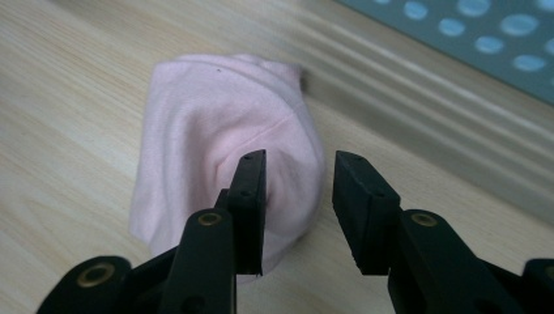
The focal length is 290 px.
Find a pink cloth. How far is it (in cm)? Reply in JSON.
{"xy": [228, 110], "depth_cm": 11.8}
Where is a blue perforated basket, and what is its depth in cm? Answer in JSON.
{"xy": [493, 33], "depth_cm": 9.9}
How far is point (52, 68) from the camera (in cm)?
15.9
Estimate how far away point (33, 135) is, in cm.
15.9
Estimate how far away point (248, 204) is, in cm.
7.2
